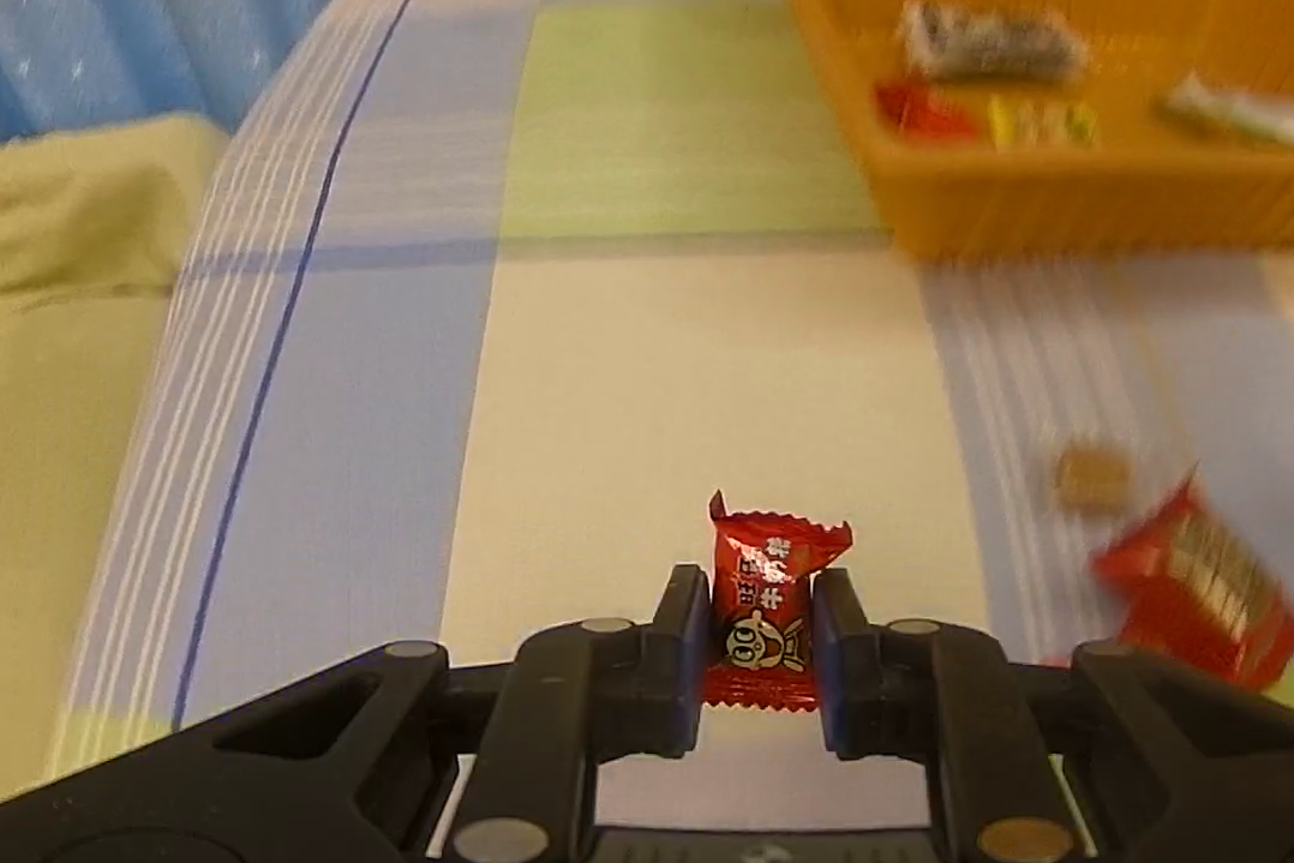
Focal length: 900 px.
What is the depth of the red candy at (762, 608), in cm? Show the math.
True size ~ 3.4 cm
Endpoints: (742, 705), (782, 515)
Apparent size = sqrt((782 - 742)**2 + (705 - 515)**2) = 194 px
Distance from the camera = focal length * true size / apparent size = 900 * 3.4 / 194 = 15.8 cm
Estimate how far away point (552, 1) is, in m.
0.42
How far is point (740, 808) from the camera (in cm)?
19.7
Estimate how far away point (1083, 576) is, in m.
0.24
